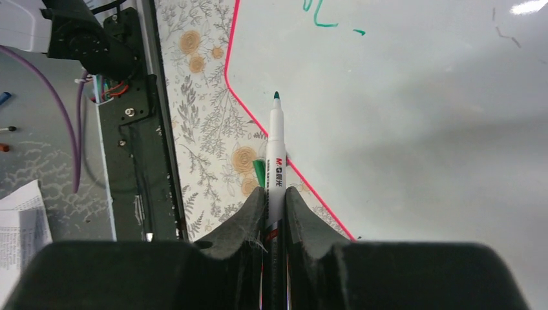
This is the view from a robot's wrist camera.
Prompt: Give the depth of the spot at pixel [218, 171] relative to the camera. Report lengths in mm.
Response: 422 mm

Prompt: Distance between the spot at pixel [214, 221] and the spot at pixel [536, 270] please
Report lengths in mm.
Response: 356 mm

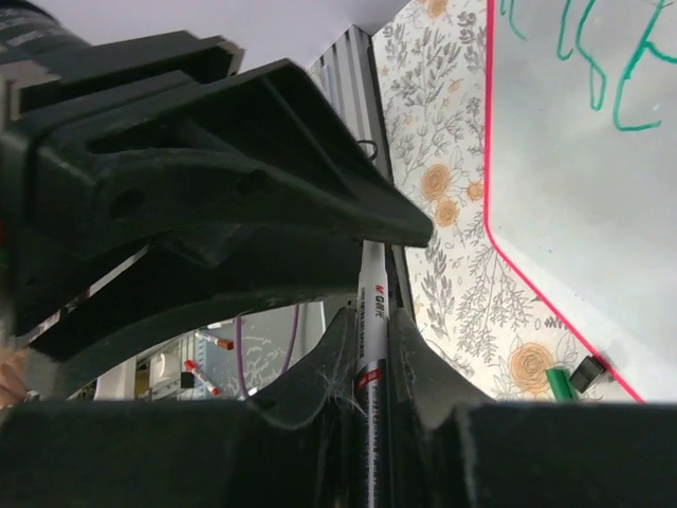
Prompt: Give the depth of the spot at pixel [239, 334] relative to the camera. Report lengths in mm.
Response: 741 mm

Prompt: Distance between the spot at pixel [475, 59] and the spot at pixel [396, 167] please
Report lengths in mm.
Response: 143 mm

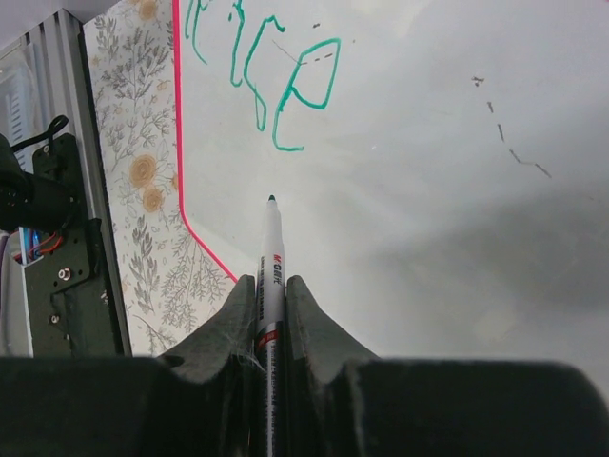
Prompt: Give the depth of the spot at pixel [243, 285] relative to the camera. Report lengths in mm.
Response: 128 mm

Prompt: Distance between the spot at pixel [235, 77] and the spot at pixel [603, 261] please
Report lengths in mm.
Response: 205 mm

